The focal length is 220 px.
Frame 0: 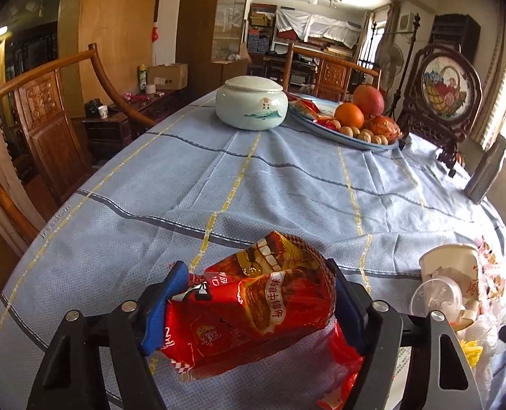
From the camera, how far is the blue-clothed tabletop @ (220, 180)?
roughly 258 millimetres
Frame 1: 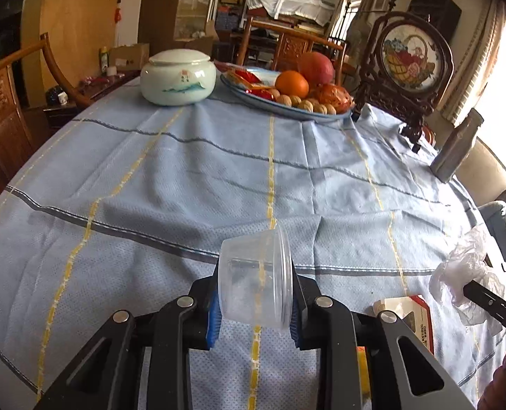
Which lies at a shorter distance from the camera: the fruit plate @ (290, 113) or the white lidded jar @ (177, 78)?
the white lidded jar
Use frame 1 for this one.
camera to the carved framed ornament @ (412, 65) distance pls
roughly 344 millimetres
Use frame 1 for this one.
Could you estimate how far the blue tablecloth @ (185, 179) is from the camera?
roughly 211 millimetres
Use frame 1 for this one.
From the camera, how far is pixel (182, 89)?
roughly 287 millimetres
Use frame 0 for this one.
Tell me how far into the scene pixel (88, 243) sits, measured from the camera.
roughly 156 millimetres
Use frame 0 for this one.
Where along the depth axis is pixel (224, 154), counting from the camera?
roughly 303 millimetres
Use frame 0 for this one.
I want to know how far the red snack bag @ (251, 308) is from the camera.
roughly 86 millimetres
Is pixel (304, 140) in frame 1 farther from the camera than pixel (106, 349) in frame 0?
yes
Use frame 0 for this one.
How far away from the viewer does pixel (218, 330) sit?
roughly 84 millimetres
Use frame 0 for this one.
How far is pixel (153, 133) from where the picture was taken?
roughly 317 millimetres
